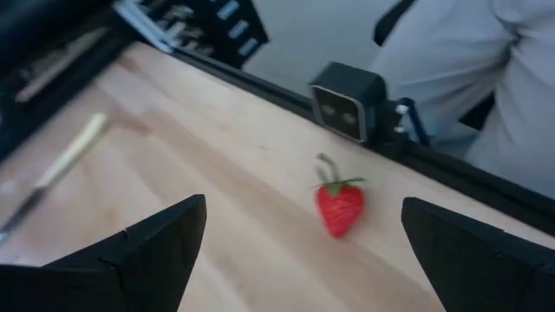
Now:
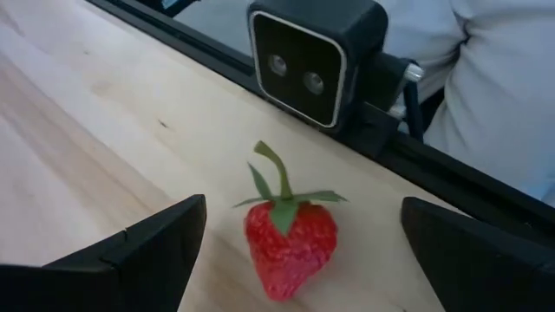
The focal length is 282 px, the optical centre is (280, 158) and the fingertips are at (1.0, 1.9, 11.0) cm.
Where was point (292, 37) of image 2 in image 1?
[333, 97]
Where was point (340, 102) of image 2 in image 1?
[364, 129]
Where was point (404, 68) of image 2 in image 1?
[395, 107]
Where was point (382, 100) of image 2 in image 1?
[390, 124]
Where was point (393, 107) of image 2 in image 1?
[395, 128]
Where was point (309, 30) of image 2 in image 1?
[341, 94]
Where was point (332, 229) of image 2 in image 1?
[362, 194]
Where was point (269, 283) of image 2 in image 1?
[329, 223]
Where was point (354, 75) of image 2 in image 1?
[369, 114]
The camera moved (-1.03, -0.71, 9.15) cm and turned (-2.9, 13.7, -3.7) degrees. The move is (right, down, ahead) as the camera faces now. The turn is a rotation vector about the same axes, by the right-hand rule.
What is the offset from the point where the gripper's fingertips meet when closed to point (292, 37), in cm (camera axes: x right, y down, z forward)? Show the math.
In image 1: (333, 97)
Lens distortion: small
With the camera's turn undone = (333, 97) rotated by (2.9, -13.7, 3.7) degrees = (269, 84)
Disparity in y = 84 - 37 = 47 px
Pixels from centre = 84 - 158 = -74 px
Depth = (focal length · move down - pixels from centre · move ahead) / disparity = (282 · (-0.71) - (-74) · 9.15) / 47 = (-200.22 - (-677.1)) / 47 = 476.88 / 47 = 10.1 cm
Right of the camera = (x - centre x) · depth / focal length = (292 - 280) · 10.1 / 282 = 0.4 cm
Down from the camera = (y - centre y) · depth / focal length = (37 - 158) · 10.1 / 282 = -4.3 cm
Offset = (right, down, depth) - fingertips = (0.4, -4.3, 10.1) - (1.0, 1.9, 11.0) = (-0.6, -6.2, -0.9) cm
Is that point where the fingertips would close? no
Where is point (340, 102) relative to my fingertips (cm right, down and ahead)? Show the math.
In image 1: (364, 129)
Lens distortion: small
With the camera's turn undone = (364, 129) rotated by (2.9, -13.7, 3.7) degrees = (297, 119)
Disparity in x = 297 - 340 = -43 px
Pixels from centre = 297 - 280 = 17 px
Depth = (focal length · move right - pixels from centre · move ahead) / disparity = (282 · (-1.03) - 17 · 9.15) / (-43) = (-290.46 - 155.55) / (-43) = -446.01 / (-43) = 10.4 cm
Right of the camera = (x - centre x) · depth / focal length = (340 - 280) · 10.4 / 282 = 2.2 cm
Down from the camera = (y - centre y) · depth / focal length = (102 - 158) · 10.4 / 282 = -2.1 cm
Offset = (right, down, depth) - fingertips = (2.2, -2.1, 10.4) - (1.0, 1.9, 11.0) = (1.2, -4.0, -0.6) cm
Is that point where the fingertips would close? no
